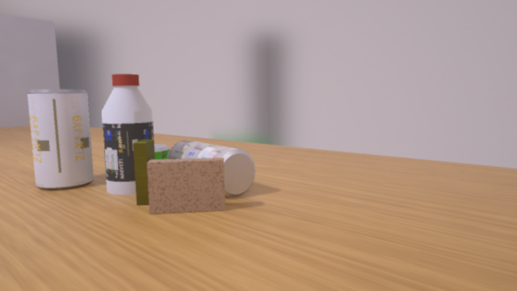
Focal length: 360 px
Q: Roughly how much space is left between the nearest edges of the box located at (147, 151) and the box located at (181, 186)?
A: 1.9 cm
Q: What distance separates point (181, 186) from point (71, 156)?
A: 18.5 cm
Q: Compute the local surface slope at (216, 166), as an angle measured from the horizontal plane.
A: 90°
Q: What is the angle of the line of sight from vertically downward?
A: 83°
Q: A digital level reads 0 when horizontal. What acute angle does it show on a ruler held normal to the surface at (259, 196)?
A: 90°
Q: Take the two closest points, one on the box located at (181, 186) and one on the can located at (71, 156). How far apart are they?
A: 15.2 cm
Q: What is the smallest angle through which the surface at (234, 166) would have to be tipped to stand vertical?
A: 0°
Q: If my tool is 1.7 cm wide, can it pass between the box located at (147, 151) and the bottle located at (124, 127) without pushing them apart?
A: yes
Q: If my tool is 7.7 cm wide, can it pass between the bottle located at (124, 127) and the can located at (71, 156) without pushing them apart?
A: no
